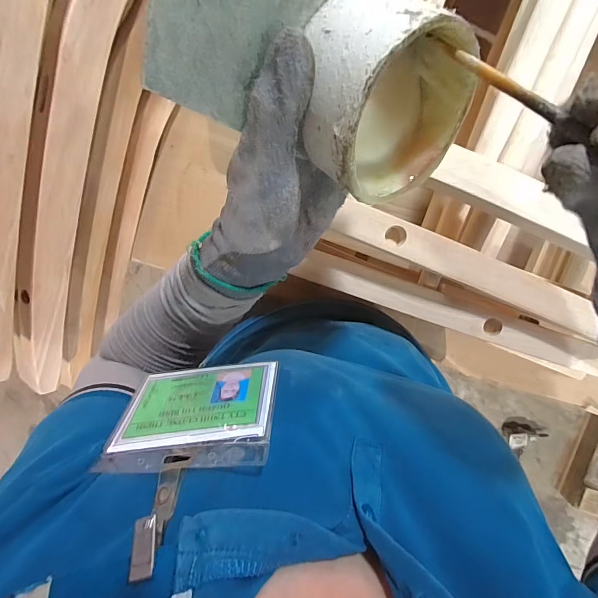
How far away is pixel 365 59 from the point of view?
0.144m

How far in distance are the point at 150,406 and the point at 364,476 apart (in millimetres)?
141

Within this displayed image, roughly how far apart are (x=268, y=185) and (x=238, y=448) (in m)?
0.139

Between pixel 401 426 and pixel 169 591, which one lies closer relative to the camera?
pixel 169 591

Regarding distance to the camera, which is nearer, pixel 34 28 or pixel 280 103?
pixel 280 103

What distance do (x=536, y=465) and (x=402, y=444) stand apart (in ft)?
4.883

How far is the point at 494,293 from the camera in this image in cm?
33.7

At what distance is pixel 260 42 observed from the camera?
0.510 feet

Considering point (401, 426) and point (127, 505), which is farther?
point (401, 426)

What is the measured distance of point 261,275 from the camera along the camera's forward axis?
0.789 ft

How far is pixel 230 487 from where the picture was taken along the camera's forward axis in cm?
20.3

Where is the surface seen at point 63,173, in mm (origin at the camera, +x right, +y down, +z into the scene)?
(-267, -142, 432)

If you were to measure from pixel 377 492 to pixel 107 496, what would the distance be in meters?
0.144

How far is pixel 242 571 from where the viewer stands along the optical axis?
0.541 ft

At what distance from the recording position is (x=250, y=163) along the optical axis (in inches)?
6.90

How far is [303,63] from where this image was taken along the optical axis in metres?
0.149

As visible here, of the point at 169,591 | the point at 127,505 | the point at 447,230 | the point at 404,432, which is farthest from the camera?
the point at 447,230

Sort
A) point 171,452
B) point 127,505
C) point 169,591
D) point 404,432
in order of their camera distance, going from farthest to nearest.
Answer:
point 404,432, point 171,452, point 127,505, point 169,591

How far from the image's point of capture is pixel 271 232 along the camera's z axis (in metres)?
0.202

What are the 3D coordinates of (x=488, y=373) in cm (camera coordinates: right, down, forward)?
(29.9, 11.8, 60.1)

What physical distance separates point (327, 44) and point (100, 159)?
43.8cm

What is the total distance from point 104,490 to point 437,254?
29.7cm

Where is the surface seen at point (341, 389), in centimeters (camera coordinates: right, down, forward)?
(2.9, 6.1, 25.9)
